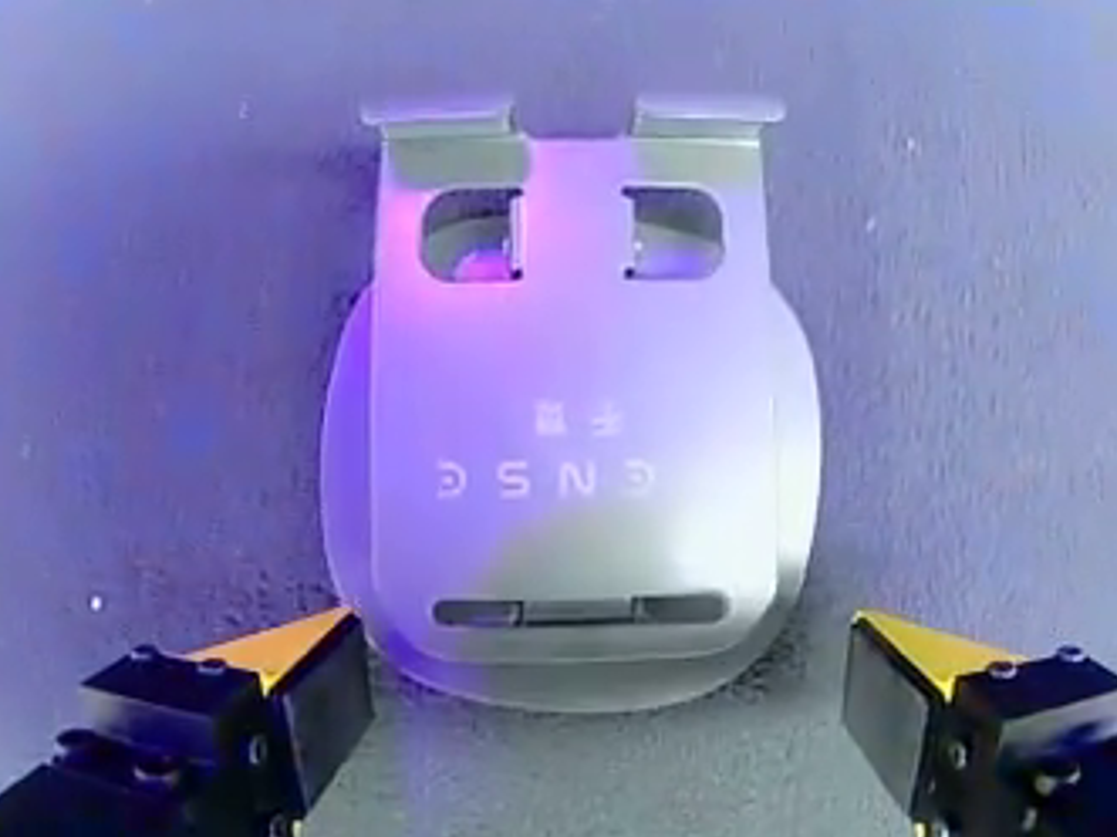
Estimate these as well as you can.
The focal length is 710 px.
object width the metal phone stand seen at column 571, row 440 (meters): 0.08
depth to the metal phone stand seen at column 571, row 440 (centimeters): 10
